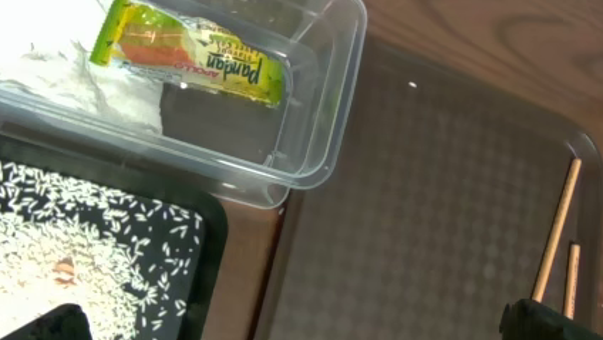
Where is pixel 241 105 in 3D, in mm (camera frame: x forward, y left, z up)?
(361, 47, 50)

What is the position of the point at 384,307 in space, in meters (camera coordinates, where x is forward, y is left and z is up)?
(0.371, -0.066, -0.110)

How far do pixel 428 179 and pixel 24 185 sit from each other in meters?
0.313

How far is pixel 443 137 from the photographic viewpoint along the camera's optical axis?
1.369 ft

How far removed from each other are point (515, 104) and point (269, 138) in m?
0.250

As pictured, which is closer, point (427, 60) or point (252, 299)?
point (252, 299)

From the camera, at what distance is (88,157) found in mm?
320

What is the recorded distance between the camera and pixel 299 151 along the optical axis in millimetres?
341

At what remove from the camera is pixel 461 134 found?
42.4cm

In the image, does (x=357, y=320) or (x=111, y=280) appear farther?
(x=357, y=320)

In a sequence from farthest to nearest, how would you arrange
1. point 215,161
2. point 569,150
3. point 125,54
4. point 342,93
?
point 569,150
point 125,54
point 342,93
point 215,161

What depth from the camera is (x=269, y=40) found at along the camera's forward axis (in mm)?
376

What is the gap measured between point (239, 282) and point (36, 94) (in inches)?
7.45

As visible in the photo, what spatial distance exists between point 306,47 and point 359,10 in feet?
0.301

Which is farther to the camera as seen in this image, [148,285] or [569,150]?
[569,150]

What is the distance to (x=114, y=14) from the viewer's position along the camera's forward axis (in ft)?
1.008

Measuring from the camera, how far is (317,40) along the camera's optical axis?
1.136 ft

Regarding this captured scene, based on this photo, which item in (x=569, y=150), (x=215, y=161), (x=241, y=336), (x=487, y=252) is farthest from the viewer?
(x=569, y=150)

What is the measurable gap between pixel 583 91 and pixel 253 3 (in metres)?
0.361

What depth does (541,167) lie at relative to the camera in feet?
1.461

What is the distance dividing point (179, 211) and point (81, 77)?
0.113 meters

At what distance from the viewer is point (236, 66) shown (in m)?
0.351

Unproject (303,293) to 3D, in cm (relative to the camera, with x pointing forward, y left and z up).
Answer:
(35.2, -0.1, -9.4)
